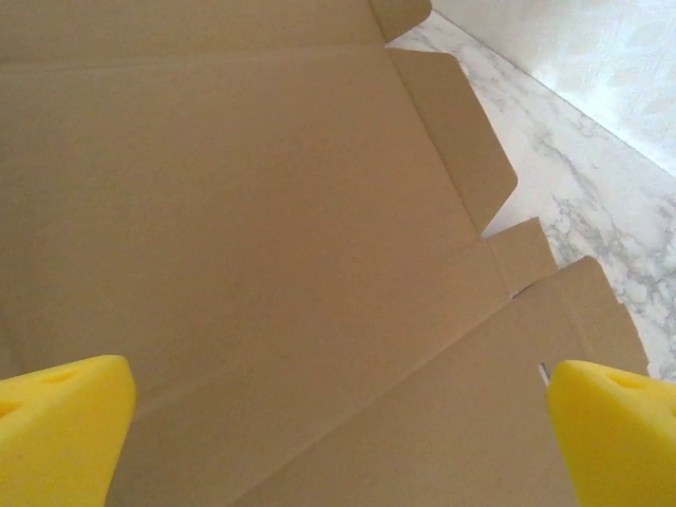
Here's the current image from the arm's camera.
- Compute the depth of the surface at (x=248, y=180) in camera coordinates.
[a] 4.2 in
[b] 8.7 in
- b
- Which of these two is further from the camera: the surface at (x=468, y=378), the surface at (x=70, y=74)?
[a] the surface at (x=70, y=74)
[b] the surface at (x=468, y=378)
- b
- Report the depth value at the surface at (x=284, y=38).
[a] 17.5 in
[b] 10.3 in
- b
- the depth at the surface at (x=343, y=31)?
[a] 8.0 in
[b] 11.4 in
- b
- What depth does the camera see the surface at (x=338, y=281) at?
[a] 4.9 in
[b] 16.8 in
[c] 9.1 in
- c
